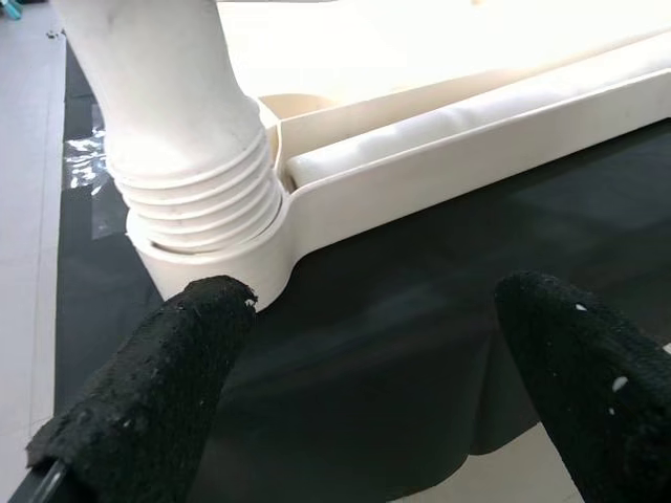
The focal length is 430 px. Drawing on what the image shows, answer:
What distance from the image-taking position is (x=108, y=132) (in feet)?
0.46

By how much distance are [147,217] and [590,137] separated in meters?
0.25

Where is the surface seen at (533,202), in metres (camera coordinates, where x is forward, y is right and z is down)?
(0.240, 0.110, -0.029)

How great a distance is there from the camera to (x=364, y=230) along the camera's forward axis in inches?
8.61

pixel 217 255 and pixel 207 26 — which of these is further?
pixel 217 255

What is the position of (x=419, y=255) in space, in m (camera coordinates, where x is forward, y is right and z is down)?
(0.213, 0.041, 0.001)

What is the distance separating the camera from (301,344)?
17.9cm

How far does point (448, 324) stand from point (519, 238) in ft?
0.23

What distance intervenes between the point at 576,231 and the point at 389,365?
12.8 cm

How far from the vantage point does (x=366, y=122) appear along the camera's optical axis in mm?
230

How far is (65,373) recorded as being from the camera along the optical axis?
0.17 m

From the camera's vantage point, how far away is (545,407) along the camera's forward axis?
8.1 cm

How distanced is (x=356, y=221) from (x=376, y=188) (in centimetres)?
1.9

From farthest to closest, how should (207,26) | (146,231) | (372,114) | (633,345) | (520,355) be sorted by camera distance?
(372,114)
(146,231)
(207,26)
(520,355)
(633,345)

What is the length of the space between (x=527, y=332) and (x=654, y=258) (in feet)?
0.60

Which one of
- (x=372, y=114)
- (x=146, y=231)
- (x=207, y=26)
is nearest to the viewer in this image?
(x=207, y=26)

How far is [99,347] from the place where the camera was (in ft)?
0.57

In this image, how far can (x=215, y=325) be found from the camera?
8.2 cm

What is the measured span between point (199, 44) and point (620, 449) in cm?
13.6

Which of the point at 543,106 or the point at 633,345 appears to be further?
the point at 543,106

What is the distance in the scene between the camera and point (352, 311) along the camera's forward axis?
19.1 cm

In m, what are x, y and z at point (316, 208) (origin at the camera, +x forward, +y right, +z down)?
(0.195, -0.010, -0.021)

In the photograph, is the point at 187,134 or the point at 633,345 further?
the point at 187,134
